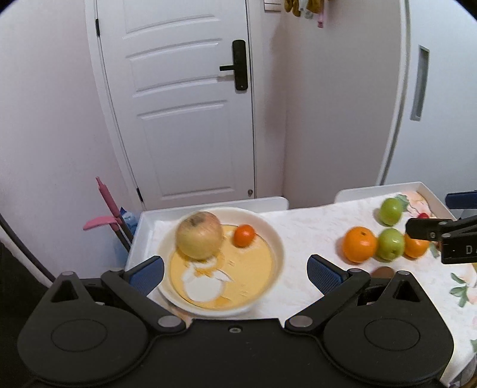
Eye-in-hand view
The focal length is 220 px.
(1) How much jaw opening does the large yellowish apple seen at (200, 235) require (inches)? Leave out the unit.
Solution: 2.8
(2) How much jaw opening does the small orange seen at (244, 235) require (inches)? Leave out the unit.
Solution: 1.6
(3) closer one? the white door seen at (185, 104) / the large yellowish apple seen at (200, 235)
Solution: large yellowish apple
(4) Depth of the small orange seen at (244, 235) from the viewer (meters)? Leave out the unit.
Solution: 0.341
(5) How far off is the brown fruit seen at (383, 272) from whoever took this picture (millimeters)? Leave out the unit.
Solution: 261
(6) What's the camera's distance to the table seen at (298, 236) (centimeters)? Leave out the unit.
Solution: 37.2
